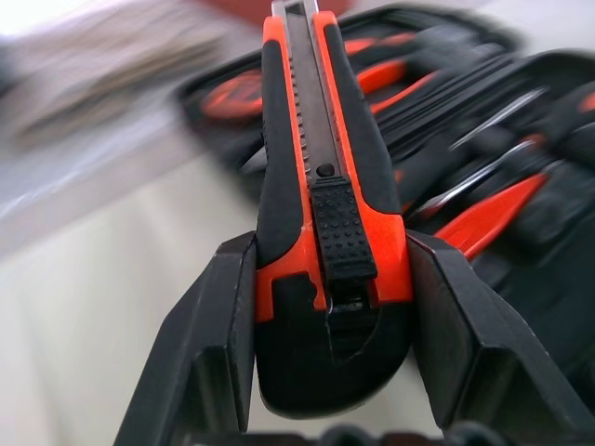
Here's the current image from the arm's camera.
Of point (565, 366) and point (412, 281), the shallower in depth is point (412, 281).
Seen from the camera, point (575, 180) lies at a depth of 0.179 m.
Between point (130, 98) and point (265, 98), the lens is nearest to point (265, 98).
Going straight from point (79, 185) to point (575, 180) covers 0.290 m.
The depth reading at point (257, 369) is 0.075 m.
